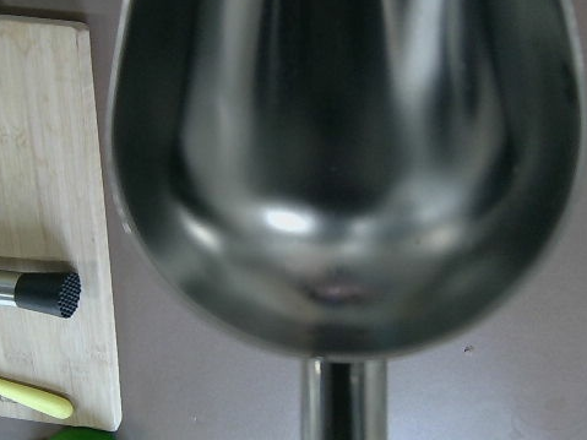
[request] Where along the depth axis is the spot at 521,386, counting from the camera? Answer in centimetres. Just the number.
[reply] 43.5
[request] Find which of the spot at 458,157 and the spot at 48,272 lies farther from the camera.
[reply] spot at 48,272
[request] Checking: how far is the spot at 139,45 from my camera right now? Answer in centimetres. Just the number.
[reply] 13.3
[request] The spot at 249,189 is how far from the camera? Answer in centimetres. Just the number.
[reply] 12.9
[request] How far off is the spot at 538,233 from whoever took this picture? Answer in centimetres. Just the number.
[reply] 13.8
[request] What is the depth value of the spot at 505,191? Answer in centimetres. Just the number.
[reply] 13.3
